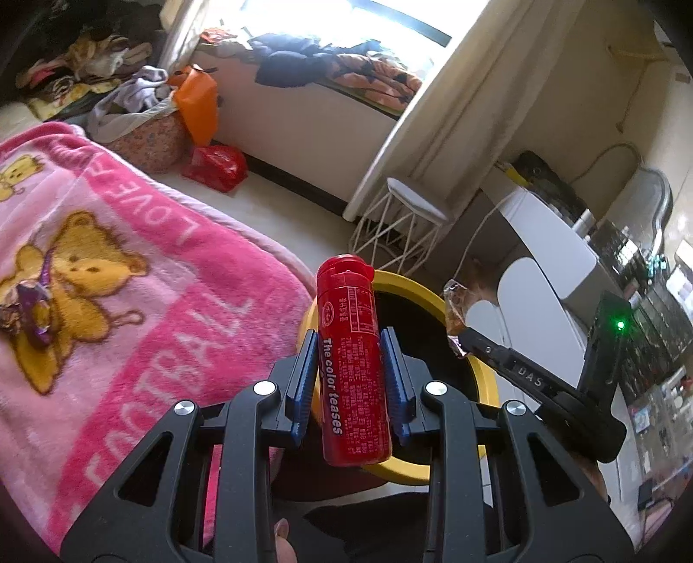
does the spot at pixel (328, 401) exceed 57 millimetres in distance from the camera
[A] Yes [B] No

A

Could you estimate how far the spot at pixel (341, 396) is from the camera?
[A] 102 millimetres [B] 189 millimetres

A

Determine whether the spot at pixel (234, 265) or the spot at pixel (204, 186) is closer to the camera.
[A] the spot at pixel (234, 265) [B] the spot at pixel (204, 186)

A

Estimate how far from the lens the spot at pixel (492, 273) is.
[A] 9617 millimetres [B] 4783 millimetres [C] 1183 millimetres [D] 2379 millimetres

C

For this image, determine the depth of the spot at pixel (153, 283).
[A] 217 millimetres [B] 122 millimetres

A

Where along the depth axis is the spot at pixel (362, 164), counting from the camera?
[A] 789 millimetres [B] 468 millimetres [C] 1332 millimetres

C

